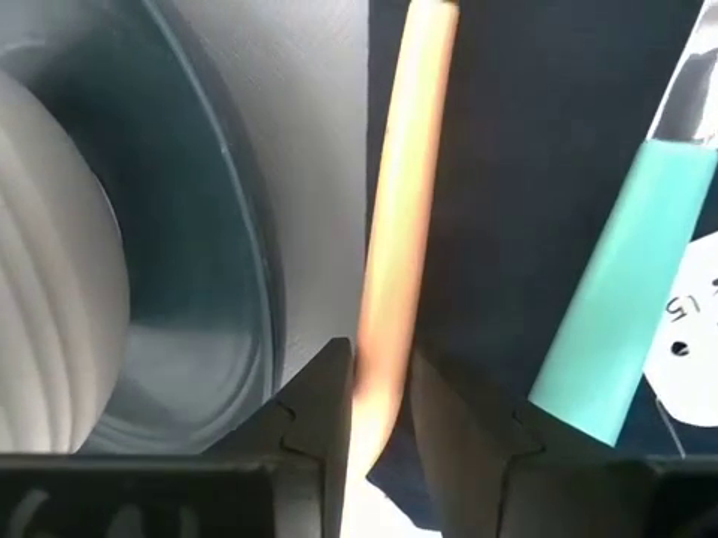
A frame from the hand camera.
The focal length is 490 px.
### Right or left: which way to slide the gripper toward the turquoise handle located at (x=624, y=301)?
I'm going with right.

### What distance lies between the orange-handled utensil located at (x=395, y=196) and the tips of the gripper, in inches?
1.5 inches, roughly.

